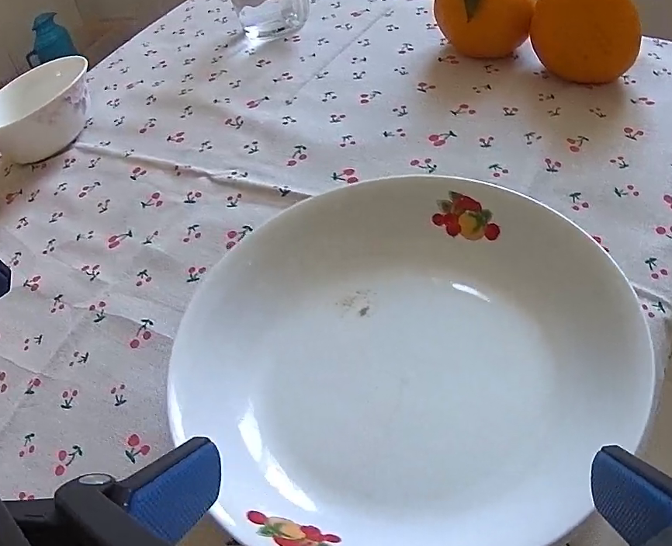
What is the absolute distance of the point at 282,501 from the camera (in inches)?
7.13

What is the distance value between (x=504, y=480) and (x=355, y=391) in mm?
65

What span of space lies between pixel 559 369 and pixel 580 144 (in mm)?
192

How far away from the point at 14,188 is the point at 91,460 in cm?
28.2

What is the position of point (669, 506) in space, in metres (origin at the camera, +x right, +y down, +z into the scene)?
(0.056, 0.040, 0.081)

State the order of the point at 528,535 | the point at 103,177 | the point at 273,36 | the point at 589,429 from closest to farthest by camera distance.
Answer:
the point at 528,535 < the point at 589,429 < the point at 103,177 < the point at 273,36

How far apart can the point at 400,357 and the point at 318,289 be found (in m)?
0.048

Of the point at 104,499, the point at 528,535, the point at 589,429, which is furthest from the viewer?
the point at 589,429

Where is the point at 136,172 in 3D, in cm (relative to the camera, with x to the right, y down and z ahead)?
(-14.4, -7.3, 39.5)

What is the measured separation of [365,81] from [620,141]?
190mm

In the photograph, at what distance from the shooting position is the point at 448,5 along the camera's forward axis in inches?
15.25

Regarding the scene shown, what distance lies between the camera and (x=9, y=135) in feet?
1.291

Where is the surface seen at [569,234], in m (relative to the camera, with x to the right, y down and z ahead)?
(0.087, -0.016, 0.206)

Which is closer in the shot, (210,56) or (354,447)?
(354,447)

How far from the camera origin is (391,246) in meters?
0.262

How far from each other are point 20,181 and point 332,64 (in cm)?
27.4

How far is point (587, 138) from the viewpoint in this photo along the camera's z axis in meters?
0.335

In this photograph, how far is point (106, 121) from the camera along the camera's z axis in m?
0.457

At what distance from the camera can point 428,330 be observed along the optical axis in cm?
22.5

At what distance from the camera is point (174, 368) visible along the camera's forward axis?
19.6 centimetres

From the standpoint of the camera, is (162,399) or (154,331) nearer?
(162,399)

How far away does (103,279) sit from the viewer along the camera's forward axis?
0.326 metres

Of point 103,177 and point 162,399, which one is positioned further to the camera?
point 103,177
